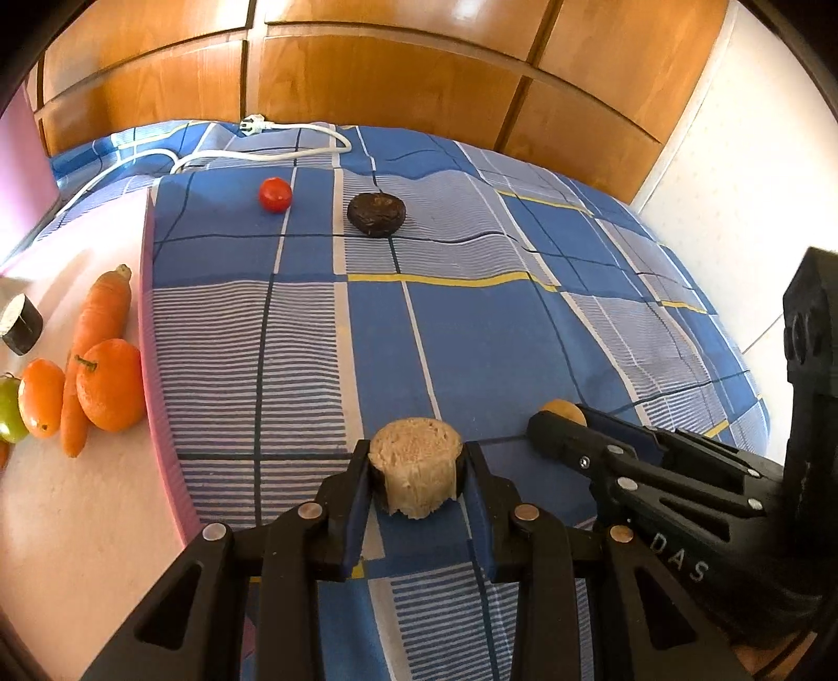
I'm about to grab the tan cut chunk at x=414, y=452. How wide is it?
1.1 inches

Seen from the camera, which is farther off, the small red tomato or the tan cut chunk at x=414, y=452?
The small red tomato

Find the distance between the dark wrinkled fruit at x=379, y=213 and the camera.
8.0 inches

